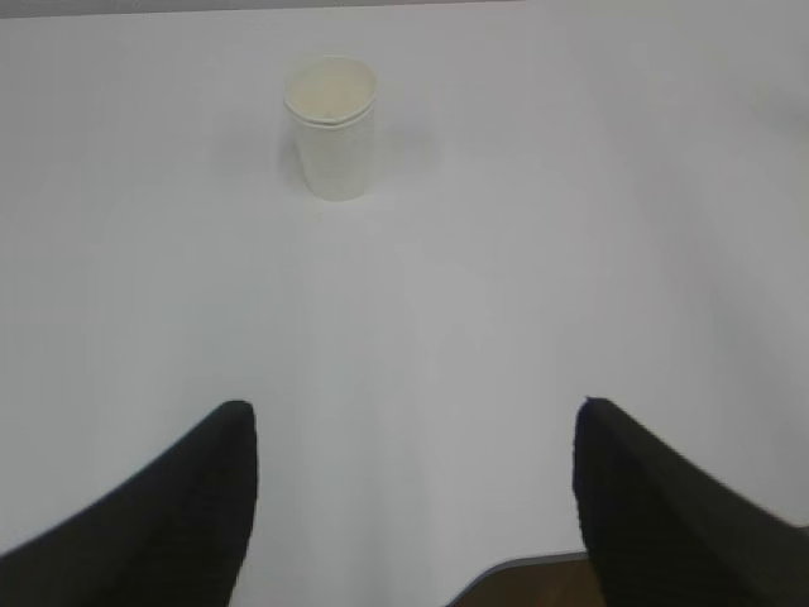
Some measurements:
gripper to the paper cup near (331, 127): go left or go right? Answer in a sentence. With respect to the fingers, the paper cup near (331, 127) is located on the left.
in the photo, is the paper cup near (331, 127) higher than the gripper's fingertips Yes.
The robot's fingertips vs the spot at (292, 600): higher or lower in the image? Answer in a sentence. In the image, the robot's fingertips appear higher than the spot at (292, 600).
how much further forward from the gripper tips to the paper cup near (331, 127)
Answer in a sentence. Projected onto the approach axis, the distance from the fingertips to the paper cup near (331, 127) comes to 33.2 centimeters.
